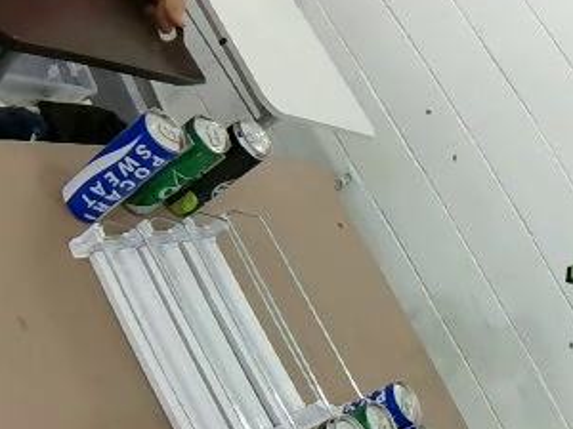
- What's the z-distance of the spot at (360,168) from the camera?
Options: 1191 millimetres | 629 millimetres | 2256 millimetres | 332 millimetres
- 2256 millimetres
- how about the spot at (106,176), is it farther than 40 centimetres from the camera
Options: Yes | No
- Yes
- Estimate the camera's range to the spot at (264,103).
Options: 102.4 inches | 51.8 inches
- 51.8 inches
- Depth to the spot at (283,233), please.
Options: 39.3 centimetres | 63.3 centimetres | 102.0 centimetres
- 102.0 centimetres
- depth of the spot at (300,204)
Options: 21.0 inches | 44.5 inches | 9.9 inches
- 44.5 inches
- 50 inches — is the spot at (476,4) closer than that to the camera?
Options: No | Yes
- No
